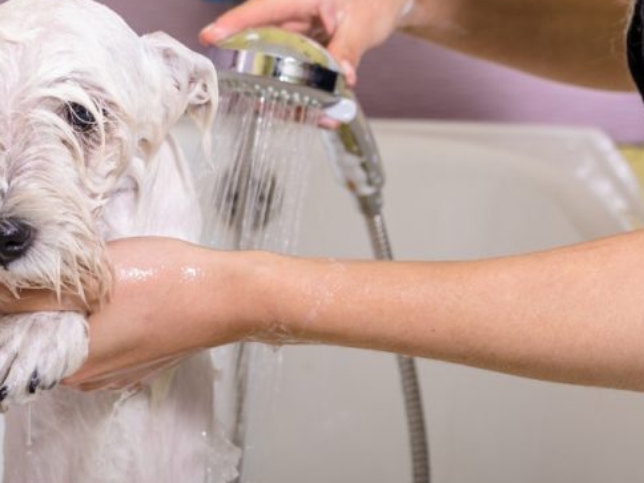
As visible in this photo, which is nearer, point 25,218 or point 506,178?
point 25,218

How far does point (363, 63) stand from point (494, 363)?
97 cm

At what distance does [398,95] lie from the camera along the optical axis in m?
1.60

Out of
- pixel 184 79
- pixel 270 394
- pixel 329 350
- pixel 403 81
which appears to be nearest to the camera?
pixel 184 79

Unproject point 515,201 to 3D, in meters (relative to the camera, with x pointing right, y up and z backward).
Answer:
(0.24, 0.05, -1.39)

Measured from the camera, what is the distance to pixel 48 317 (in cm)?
61

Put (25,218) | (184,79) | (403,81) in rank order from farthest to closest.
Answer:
(403,81), (184,79), (25,218)

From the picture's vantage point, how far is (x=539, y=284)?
64 cm

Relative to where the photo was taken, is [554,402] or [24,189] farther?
[554,402]

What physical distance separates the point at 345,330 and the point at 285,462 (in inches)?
26.1

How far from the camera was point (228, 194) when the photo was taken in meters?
0.86

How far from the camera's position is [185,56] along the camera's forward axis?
70cm

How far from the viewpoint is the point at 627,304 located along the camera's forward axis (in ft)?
2.06

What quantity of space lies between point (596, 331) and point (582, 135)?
3.01 ft

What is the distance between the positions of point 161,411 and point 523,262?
0.96 feet

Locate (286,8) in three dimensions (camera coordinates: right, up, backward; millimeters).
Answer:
(-31, 204, -974)

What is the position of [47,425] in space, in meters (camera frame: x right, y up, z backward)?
(-0.19, -0.13, -0.78)

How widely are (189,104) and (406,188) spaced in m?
0.75

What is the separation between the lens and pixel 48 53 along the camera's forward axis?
60 cm

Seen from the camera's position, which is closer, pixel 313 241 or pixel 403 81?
pixel 313 241

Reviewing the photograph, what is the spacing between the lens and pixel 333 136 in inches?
39.6

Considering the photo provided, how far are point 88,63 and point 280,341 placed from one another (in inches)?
8.1

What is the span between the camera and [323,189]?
134 cm
